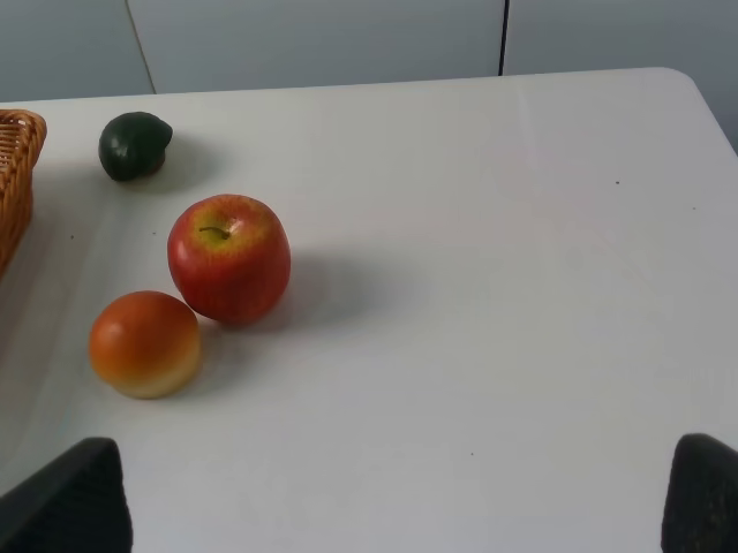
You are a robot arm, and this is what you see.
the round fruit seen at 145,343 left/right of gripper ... Left.
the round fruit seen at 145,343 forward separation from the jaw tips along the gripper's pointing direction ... 274 mm.
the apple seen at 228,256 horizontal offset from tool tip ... 82 mm to the left.
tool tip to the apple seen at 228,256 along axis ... 311 mm.
